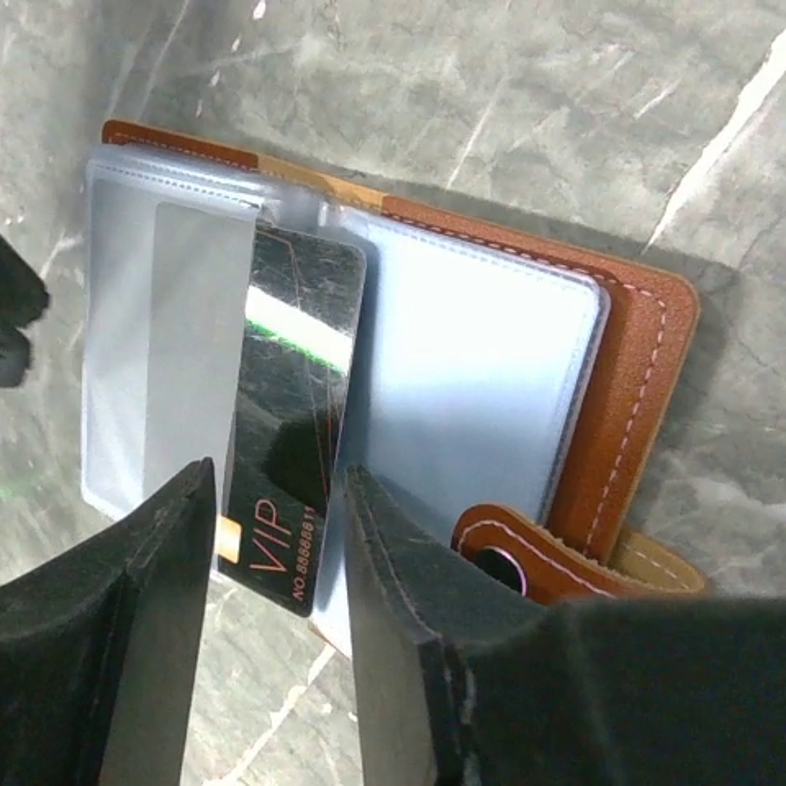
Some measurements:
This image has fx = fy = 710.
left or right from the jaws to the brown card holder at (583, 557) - right
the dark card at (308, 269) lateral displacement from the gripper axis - right: 6 mm
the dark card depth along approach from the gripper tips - 24 mm
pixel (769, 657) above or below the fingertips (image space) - below
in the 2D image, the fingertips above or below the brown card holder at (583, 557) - above
